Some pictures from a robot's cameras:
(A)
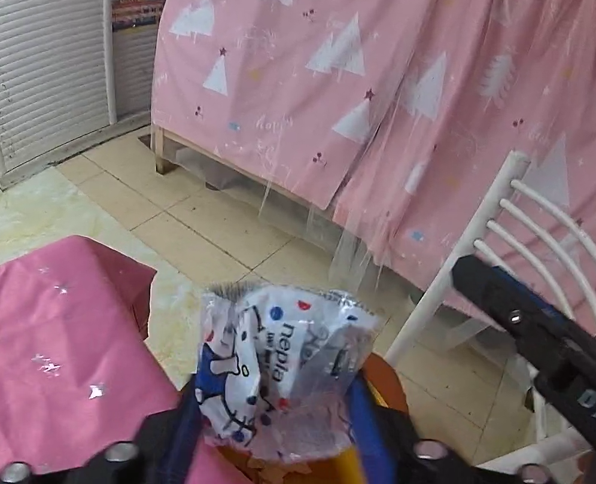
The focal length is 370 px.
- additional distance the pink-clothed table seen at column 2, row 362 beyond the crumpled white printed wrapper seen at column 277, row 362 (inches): 3.1
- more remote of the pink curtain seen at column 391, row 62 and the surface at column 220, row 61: surface at column 220, row 61
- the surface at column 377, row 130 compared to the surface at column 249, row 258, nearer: surface at column 377, row 130
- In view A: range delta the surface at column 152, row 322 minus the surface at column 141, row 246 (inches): -9.2
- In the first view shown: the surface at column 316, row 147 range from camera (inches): 46.6
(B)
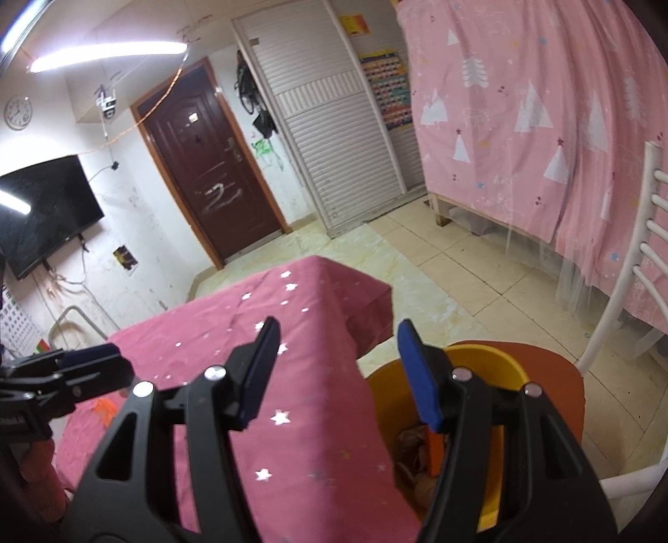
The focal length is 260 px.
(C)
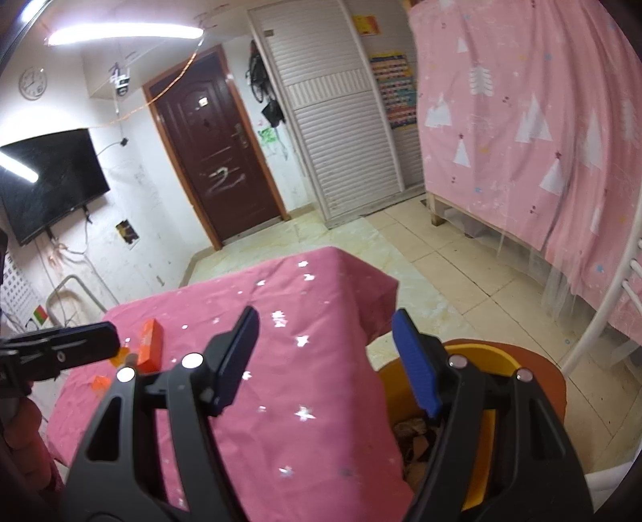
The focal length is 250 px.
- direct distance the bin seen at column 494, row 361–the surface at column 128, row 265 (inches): 78.4
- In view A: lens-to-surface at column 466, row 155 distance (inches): 39.0
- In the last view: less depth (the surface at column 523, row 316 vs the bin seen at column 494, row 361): bin seen at column 494, row 361
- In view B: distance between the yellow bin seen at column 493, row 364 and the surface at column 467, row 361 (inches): 1.4
